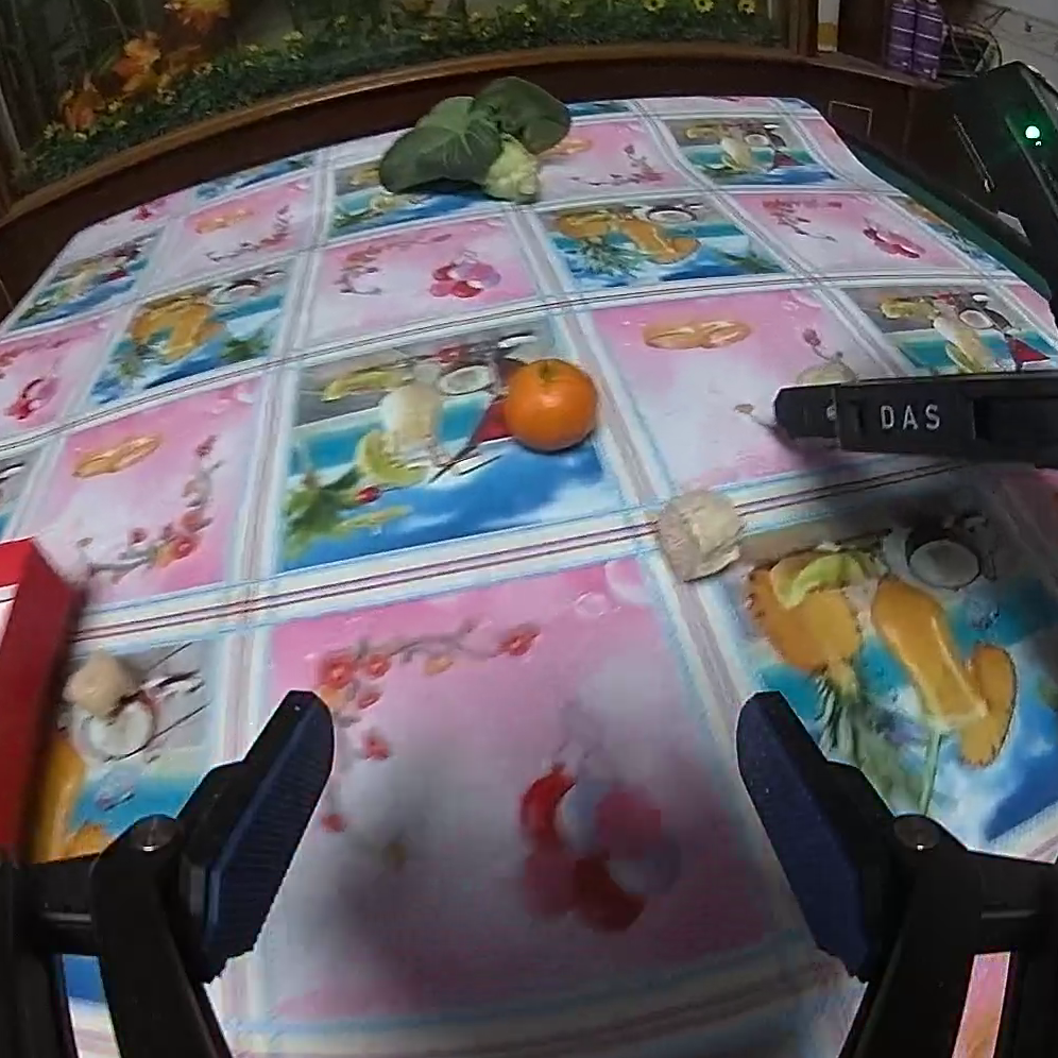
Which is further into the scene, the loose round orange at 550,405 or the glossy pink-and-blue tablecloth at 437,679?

loose round orange

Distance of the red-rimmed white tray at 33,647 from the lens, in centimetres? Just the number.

17.4

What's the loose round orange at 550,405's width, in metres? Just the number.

0.035

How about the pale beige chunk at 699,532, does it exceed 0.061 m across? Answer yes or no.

no

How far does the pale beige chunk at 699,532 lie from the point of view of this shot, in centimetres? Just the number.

19.0

